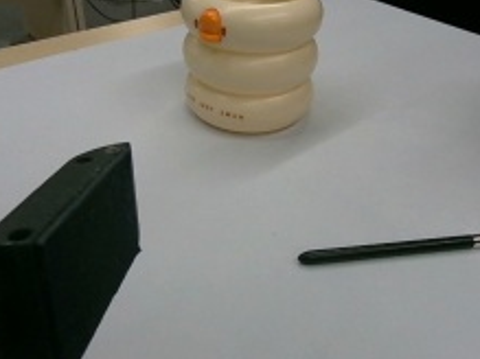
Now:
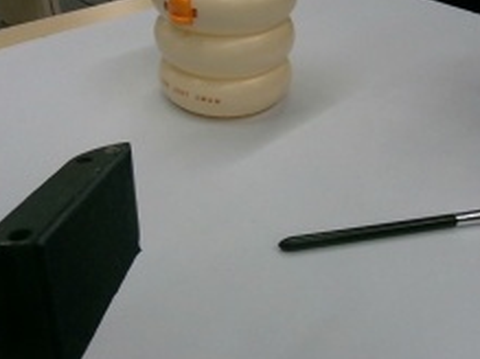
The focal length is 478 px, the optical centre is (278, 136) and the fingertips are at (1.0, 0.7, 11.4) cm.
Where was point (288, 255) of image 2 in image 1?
[303, 269]
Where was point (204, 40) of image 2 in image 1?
[231, 58]
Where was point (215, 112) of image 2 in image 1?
[239, 128]
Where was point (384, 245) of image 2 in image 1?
[400, 263]
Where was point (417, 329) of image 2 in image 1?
[432, 346]
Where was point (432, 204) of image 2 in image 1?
[449, 225]
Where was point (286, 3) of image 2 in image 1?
[311, 25]
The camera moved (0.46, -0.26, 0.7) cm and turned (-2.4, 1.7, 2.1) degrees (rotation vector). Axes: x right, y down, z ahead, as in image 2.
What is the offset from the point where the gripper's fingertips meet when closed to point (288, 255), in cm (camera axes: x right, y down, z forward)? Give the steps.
In image 1: (303, 269)
Lens distortion: small
Corrected for the turn = (303, 269) rotated by (2.4, -1.7, -2.1) degrees = (293, 247)
Shift in y = 247 − 255 = -8 px, too small to triangulate
Estimated depth ≈ 24.8 cm
Right of the camera = (x − centre x) × depth / focal length = (288 − 278) × 24.8 / 478 = 0.5 cm
Down from the camera = (y − centre y) × depth / focal length = (255 − 136) × 24.8 / 478 = 6.2 cm
Offset = (right, down, depth) − fingertips = (0.5, 6.2, 24.8) − (1.0, 0.7, 11.4) = (-0.5, 5.5, 13.4) cm
Between the fingers? no
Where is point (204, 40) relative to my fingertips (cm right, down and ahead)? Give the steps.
In image 1: (231, 58)
Lens distortion: small
Corrected for the turn = (231, 58) rotated by (2.4, -1.7, -2.1) degrees = (213, 39)
Shift in x = 213 − 204 = 9 px, too small to triangulate
Estimated depth ≈ 31.0 cm
Right of the camera = (x − centre x) × depth / focal length = (204 − 278) × 31.0 / 478 = -4.8 cm
Down from the camera = (y − centre y) × depth / focal length = (40 − 136) × 31.0 / 478 = -6.2 cm
Offset = (right, down, depth) − fingertips = (-4.8, -6.2, 31.0) − (1.0, 0.7, 11.4) = (-5.8, -6.9, 19.6) cm
Between the fingers? no
